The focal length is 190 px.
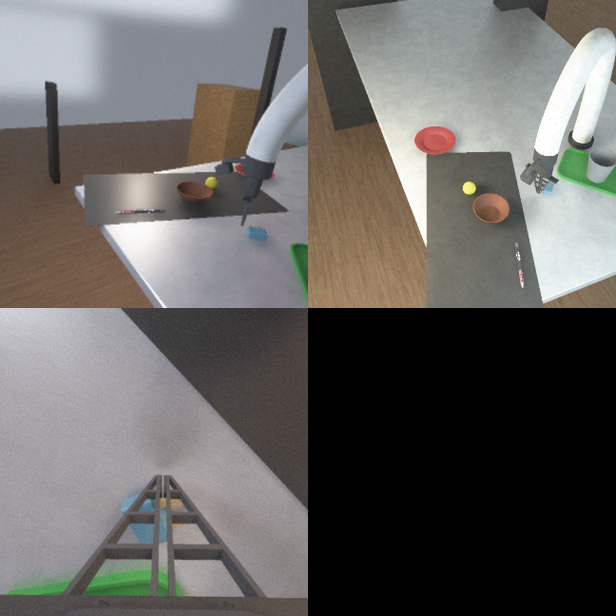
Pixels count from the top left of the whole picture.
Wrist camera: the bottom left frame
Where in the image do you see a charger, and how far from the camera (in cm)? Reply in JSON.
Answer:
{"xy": [147, 528], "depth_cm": 14.7}

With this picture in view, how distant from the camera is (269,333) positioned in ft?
0.331

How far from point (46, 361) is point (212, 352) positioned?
10.2cm

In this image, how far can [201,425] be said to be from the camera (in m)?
0.127

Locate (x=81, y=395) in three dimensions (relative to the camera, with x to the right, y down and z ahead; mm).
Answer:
(-49, -45, 127)

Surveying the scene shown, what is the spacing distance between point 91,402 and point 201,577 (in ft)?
0.637

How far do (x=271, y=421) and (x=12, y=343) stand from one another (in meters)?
0.171

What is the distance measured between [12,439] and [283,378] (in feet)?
0.629

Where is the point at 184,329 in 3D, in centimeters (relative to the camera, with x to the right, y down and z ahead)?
(1.7, -7.4, 10.5)

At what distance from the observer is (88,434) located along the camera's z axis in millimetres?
138

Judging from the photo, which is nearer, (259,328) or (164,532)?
(259,328)

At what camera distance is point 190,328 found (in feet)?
0.341

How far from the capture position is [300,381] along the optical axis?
0.356 feet

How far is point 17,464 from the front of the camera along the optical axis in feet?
0.511

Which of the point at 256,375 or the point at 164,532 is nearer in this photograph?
the point at 256,375

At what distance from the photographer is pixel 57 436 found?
142 mm

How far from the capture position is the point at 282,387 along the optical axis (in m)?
0.111
